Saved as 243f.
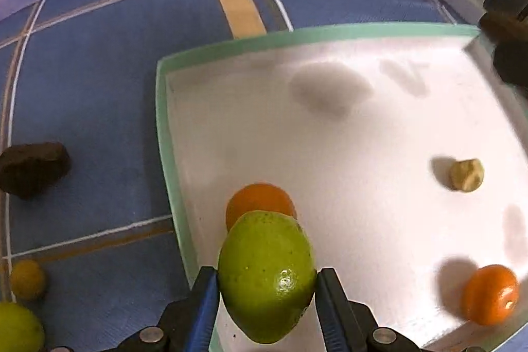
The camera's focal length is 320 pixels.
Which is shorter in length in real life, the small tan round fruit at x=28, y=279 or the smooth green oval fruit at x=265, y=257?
small tan round fruit

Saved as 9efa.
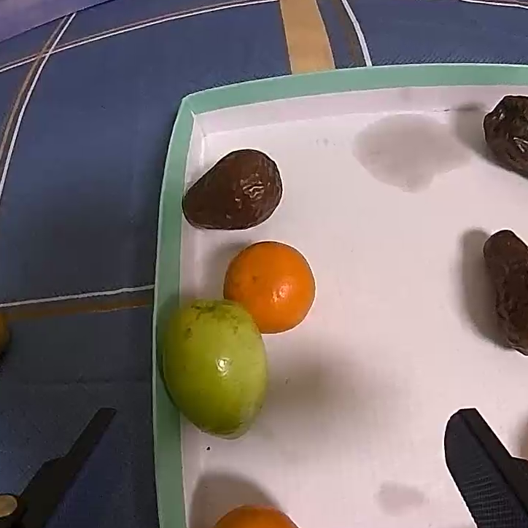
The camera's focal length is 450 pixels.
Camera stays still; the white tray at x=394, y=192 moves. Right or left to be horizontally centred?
left

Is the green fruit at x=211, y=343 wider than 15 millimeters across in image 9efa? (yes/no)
Yes

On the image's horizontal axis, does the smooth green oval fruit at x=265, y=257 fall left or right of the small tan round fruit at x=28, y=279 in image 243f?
right

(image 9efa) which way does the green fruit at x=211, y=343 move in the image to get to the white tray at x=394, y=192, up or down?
up

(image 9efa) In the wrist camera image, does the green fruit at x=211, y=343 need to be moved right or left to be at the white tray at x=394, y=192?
right

